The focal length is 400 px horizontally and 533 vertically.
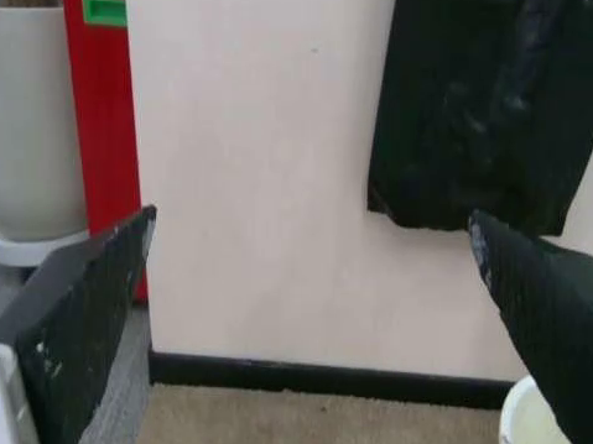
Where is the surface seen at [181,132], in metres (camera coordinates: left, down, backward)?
(0.185, -0.108, -0.637)

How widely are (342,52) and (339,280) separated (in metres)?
0.29

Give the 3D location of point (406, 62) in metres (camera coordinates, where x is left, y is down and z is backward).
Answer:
(-0.152, -0.165, -0.560)

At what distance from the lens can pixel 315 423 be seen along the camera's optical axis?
0.75m

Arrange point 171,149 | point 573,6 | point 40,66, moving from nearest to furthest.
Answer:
point 573,6
point 171,149
point 40,66

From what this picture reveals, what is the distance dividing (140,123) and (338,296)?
15.96 inches

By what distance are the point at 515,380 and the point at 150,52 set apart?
786 millimetres

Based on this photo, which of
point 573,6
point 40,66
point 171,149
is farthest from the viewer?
point 40,66

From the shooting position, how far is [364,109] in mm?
623

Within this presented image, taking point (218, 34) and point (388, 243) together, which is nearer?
point (218, 34)

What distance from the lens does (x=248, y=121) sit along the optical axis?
0.63 metres

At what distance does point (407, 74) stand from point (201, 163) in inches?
13.14

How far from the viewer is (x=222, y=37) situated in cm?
59.1

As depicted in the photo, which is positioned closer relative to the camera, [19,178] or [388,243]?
[388,243]

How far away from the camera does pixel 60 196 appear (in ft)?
2.88

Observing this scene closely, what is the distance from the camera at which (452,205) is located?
61.5 cm

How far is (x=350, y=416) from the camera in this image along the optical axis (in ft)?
2.52

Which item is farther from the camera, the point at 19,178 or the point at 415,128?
the point at 19,178

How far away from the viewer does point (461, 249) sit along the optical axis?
69.4 centimetres

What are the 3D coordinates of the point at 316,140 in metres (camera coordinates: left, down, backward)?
(-0.031, -0.097, -0.639)

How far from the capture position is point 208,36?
591 mm

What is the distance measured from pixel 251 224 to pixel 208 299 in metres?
0.14

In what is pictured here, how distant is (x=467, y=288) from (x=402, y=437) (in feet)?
0.77
